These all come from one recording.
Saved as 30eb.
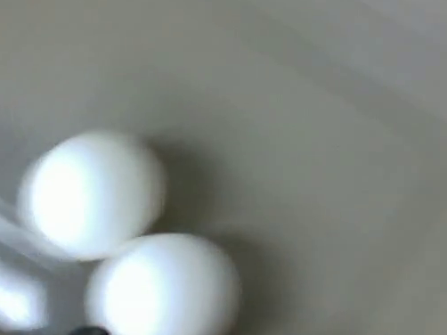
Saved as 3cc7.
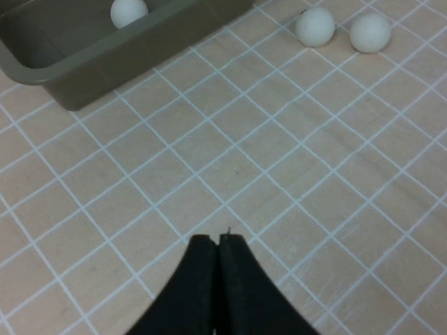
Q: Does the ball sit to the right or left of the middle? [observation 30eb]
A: left
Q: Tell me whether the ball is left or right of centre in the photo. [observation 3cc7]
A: right
